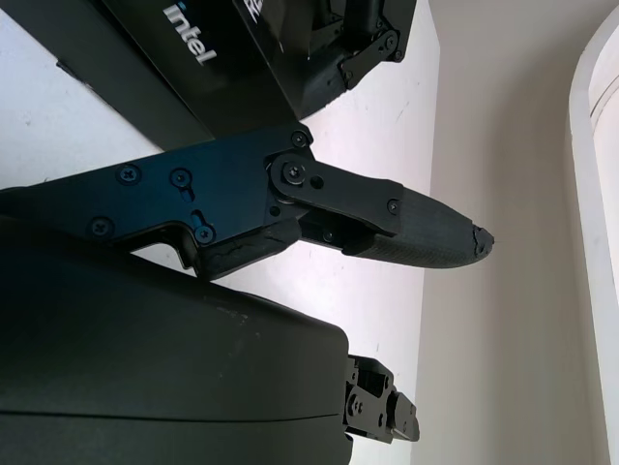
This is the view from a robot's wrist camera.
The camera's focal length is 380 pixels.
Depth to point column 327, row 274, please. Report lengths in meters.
I'd say 0.372 meters.
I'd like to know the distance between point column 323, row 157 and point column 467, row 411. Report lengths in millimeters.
Around 437 millimeters.
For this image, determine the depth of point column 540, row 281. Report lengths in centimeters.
Maybe 56.4 centimeters.
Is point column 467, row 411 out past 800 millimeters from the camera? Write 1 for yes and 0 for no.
0
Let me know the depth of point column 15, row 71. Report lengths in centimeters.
Point column 15, row 71 sits about 14.3 centimeters away.
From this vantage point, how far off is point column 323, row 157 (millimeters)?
Approximately 364 millimeters.
